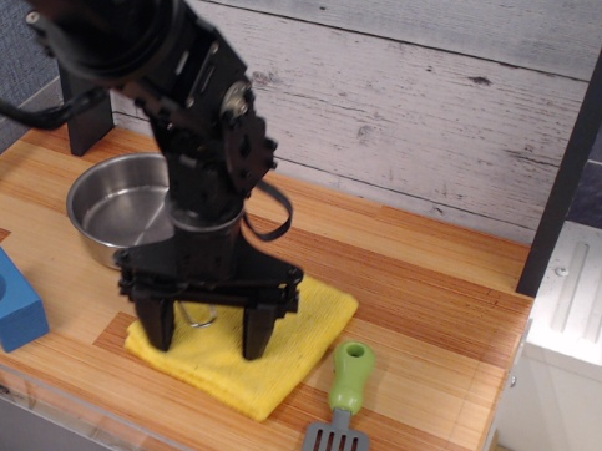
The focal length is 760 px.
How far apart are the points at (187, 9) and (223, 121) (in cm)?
5.2
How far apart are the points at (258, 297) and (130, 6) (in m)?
0.202
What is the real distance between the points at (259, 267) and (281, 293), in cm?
2.2
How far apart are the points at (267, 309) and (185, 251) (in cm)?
5.7
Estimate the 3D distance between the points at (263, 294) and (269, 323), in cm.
1.7
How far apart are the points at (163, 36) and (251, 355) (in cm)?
23.4
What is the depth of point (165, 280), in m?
0.428
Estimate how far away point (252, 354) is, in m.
0.444
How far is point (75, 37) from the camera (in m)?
0.253
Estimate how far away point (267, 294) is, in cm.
41.4
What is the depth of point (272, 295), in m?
0.414
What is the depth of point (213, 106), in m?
0.311
